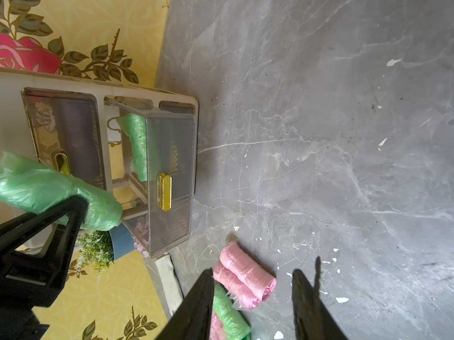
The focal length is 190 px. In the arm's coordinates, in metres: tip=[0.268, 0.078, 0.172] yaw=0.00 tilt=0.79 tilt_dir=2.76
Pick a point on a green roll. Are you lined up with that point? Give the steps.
Green roll: at (235, 325)
Where the gripper would land if lowered straight down: (351, 197)
Error right in the picture ≈ -0.164 m
Error up in the picture ≈ -0.265 m
Picture right, in the arm's axes = (cos(yaw), sin(yaw)) = (cos(0.00), sin(0.00)) = (1.000, 0.000)
Picture up, in the arm's axes = (-sin(yaw), cos(yaw)) = (0.000, 1.000)
Move = error right · picture right + error up · picture up = -0.164 · (1.000, 0.000) + (-0.265) · (0.000, 1.000) = (-0.164, -0.265) m
Goal = tip + move = (0.268, 0.078) + (-0.164, -0.265) = (0.104, -0.187) m
Distance to move = √((-0.164)² + (-0.265)²) = 0.312 m
Lined up (within 0.02 m)? 0.312 ≥ 0.02, so no
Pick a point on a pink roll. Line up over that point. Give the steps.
Pink roll: at (237, 261)
Where the gripper would land if lowered straight down: (351, 197)
Error right in the picture ≈ -0.156 m
Error up in the picture ≈ -0.137 m
Picture right, in the arm's axes = (cos(yaw), sin(yaw)) = (cos(0.00), sin(0.00)) = (1.000, 0.000)
Picture up, in the arm's axes = (-sin(yaw), cos(yaw)) = (0.000, 1.000)
Move = error right · picture right + error up · picture up = -0.156 · (1.000, 0.000) + (-0.137) · (0.000, 1.000) = (-0.156, -0.137) m
Goal = tip + move = (0.268, 0.078) + (-0.156, -0.137) = (0.112, -0.059) m
Distance to move = √((-0.156)² + (-0.137)²) = 0.208 m
Lined up already (within 0.02 m)? 0.208 ≥ 0.02, so no
